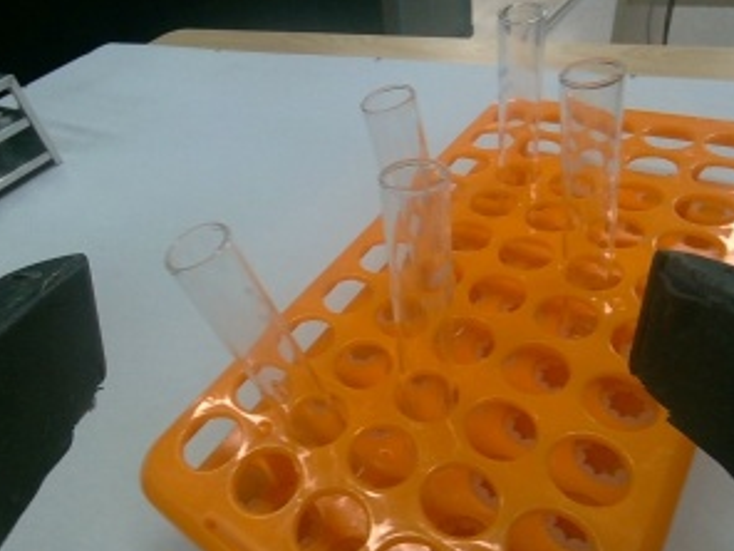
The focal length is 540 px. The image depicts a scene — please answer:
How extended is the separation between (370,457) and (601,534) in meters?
0.06

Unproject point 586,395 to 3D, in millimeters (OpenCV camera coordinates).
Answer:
(58, 32, 148)

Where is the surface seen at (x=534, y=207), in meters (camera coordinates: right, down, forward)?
(0.064, -0.026, 0.212)

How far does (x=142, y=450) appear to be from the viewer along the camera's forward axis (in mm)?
210

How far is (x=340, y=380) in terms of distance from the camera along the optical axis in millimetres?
163

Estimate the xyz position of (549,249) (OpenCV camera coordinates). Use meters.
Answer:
(0.063, -0.009, 0.194)

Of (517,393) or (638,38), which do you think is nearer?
(517,393)

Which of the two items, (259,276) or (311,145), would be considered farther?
(311,145)

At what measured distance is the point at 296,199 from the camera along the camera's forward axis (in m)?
0.33

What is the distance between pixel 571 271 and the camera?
182 millimetres

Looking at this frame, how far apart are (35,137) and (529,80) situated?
0.38 meters

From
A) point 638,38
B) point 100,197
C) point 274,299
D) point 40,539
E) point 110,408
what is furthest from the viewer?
point 638,38

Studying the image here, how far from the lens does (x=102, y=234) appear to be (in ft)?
1.08

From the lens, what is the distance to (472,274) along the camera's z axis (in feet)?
0.62

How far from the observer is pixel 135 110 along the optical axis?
0.47 meters

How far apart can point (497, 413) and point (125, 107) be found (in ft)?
1.52

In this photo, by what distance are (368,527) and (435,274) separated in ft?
0.21

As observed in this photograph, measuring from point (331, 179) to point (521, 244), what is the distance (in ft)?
0.55

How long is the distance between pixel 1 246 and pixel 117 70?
306 millimetres

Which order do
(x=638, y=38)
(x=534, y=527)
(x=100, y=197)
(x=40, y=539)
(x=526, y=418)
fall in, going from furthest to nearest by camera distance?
(x=638, y=38) → (x=100, y=197) → (x=40, y=539) → (x=526, y=418) → (x=534, y=527)

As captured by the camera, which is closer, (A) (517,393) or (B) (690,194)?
(A) (517,393)

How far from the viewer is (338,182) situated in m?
0.33

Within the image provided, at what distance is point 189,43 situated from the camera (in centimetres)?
65.8
